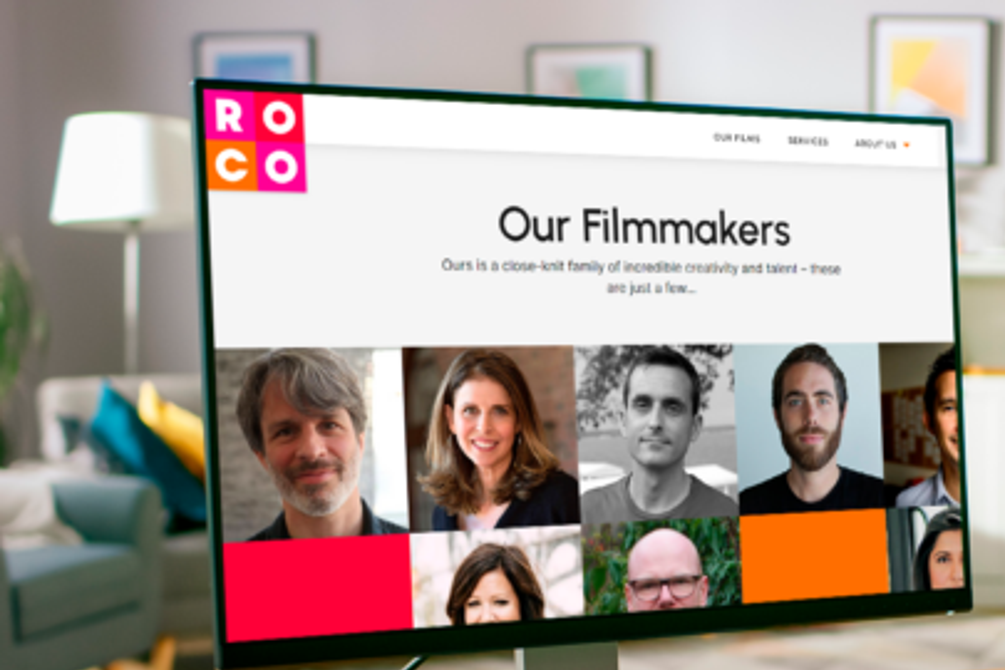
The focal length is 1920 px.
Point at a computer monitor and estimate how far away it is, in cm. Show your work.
Location: (574, 393)
Endpoints: (209, 378), (954, 408)
Size in pixels = √((954 − 209)² + (408 − 378)²) = 746 px
Actual size ≈ 50.8 cm
Distance = focal length × actual size ÷ size in pixels = 1920 × 50.8 ÷ 746 = 130.7 cm
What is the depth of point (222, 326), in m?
1.24
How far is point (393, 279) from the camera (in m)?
1.27
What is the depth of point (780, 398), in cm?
136.3
